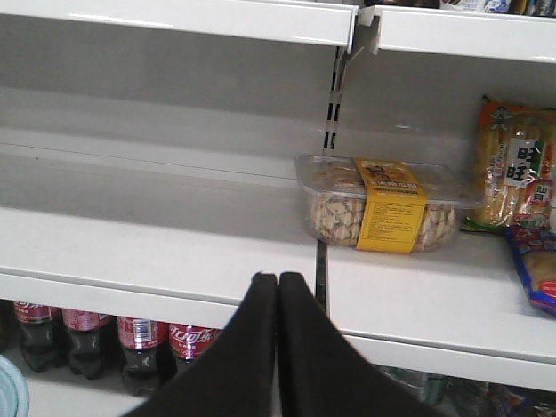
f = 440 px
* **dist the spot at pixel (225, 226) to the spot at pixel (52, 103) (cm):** 41
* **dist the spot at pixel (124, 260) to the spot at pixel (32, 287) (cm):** 10
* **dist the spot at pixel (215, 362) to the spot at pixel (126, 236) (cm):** 54
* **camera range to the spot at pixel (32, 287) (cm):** 48
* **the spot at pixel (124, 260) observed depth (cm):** 53
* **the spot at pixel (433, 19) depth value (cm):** 32
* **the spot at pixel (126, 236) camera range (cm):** 58
